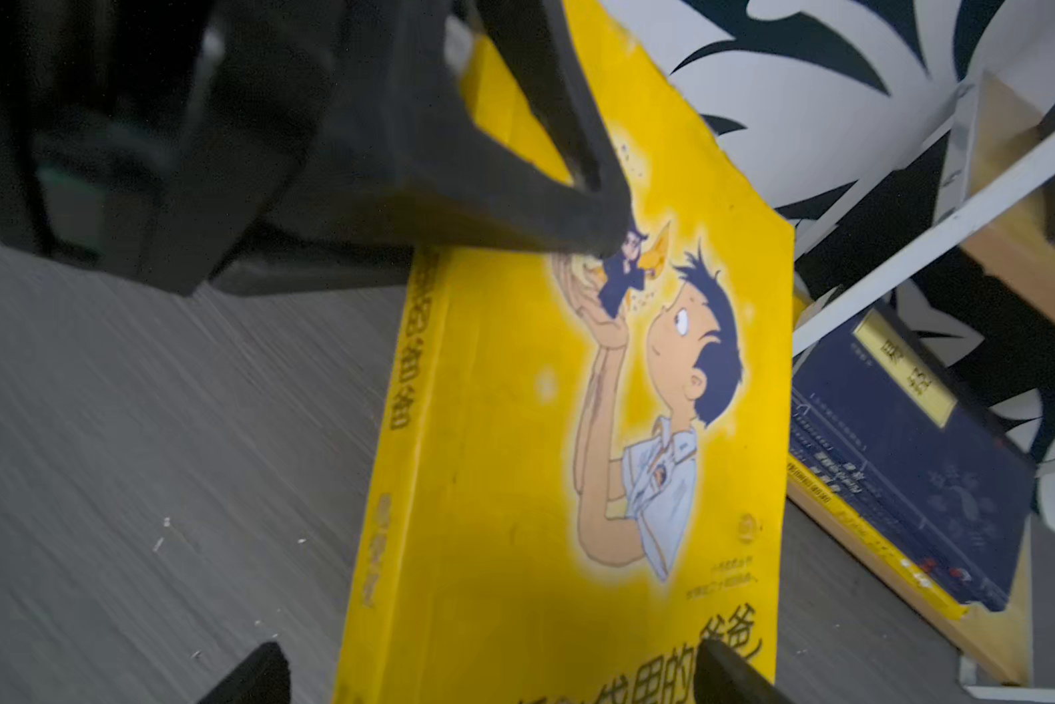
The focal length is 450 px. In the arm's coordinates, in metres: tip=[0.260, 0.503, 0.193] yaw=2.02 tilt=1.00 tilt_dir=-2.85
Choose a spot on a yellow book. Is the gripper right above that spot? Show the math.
Yellow book: pixel (578, 499)
Spot straight below the gripper: (412, 669)
Gap right in the picture: about 0.020 m
Gap up in the picture: about 0.032 m
Picture right, in the arm's axes = (cos(yaw), sin(yaw)) = (cos(2.02), sin(2.02)) = (-0.434, 0.901)
Picture up, in the arm's axes = (-sin(yaw), cos(yaw)) = (-0.901, -0.434)
Move = gap right * picture right + gap up * picture up = 0.020 * (-0.434, 0.901) + 0.032 * (-0.901, -0.434) = (-0.038, 0.004) m
Target = tip + move = (0.260, 0.503) + (-0.038, 0.004) = (0.222, 0.507) m
Length of the move = sqrt((-0.038)^2 + 0.004^2) = 0.038 m
Lined up (within 0.02 m)? 0.038 >= 0.02, so no
